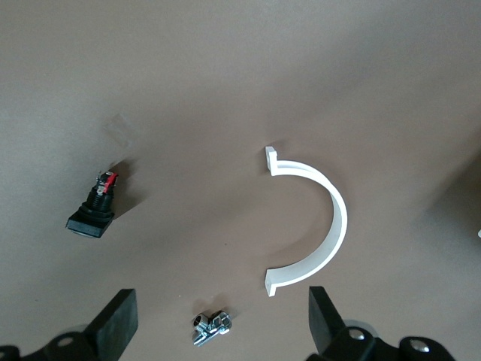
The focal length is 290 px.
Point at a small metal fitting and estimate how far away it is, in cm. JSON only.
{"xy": [211, 329], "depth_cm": 39.0}
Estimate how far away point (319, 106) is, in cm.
29.7
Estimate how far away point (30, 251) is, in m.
0.33
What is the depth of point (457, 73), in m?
0.30
